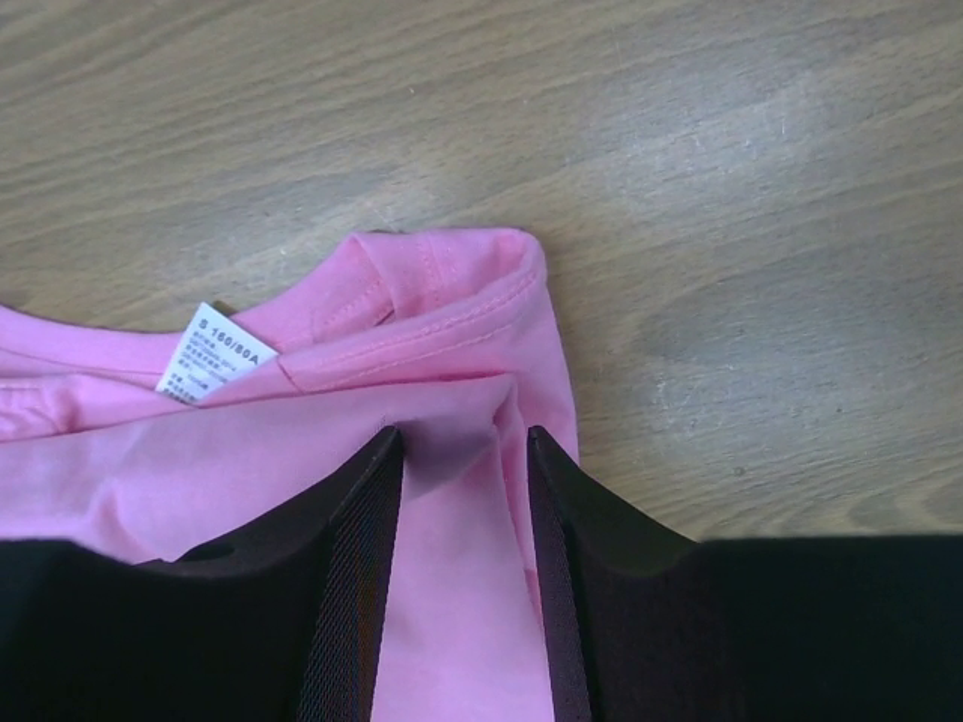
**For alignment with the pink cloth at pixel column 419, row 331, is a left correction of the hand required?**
yes

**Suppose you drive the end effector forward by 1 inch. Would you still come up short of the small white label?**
yes

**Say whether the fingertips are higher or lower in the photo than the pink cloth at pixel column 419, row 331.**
lower

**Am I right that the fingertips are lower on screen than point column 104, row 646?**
no

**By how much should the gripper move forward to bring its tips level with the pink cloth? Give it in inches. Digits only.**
1.2

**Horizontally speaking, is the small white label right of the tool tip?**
no

